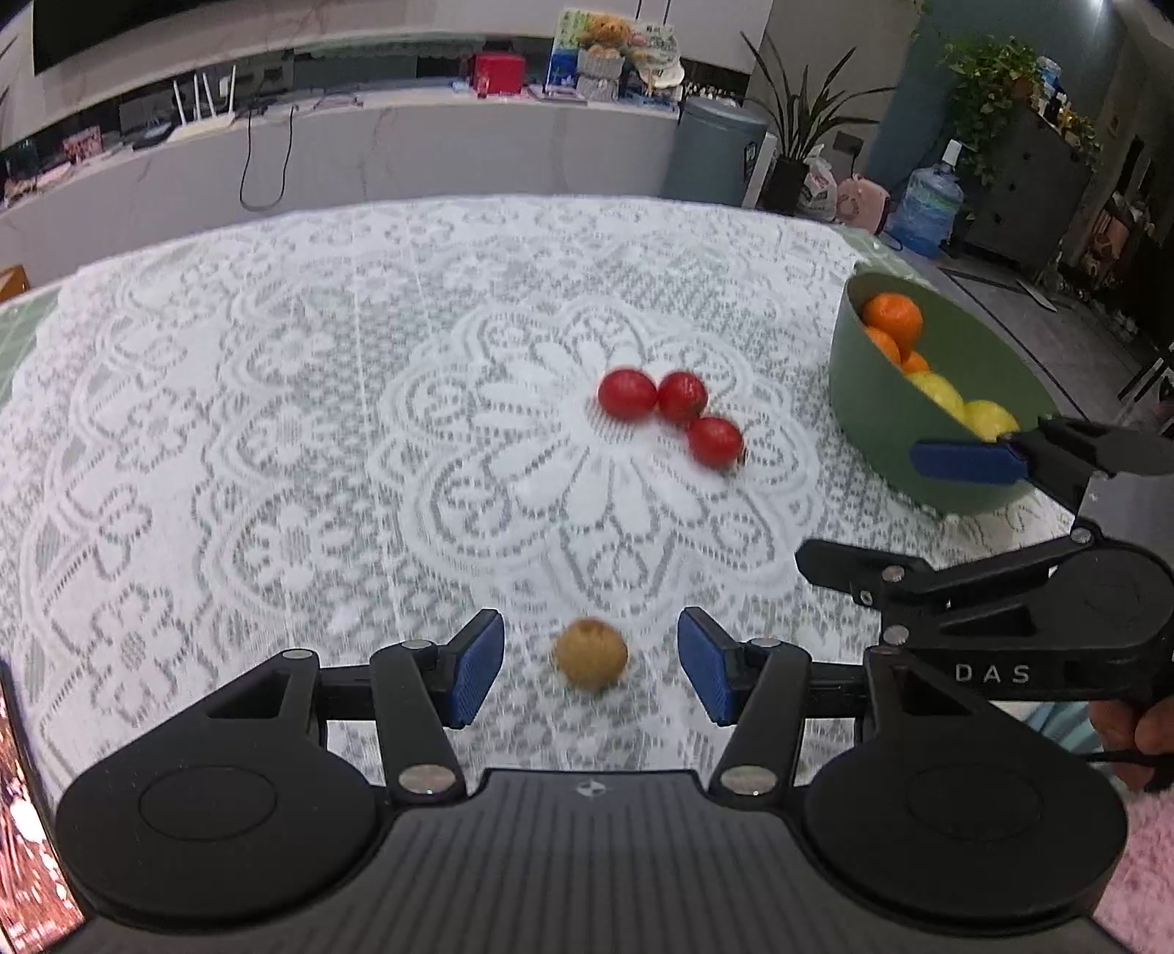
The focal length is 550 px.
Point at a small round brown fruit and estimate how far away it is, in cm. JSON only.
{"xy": [588, 654], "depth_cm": 19.7}
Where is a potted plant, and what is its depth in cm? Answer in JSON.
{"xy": [800, 120], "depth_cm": 153.9}
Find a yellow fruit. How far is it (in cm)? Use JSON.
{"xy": [988, 419], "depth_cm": 30.1}
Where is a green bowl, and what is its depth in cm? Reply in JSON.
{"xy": [882, 412], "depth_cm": 27.7}
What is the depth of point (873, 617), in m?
0.252
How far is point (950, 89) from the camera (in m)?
1.612
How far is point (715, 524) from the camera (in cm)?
27.3
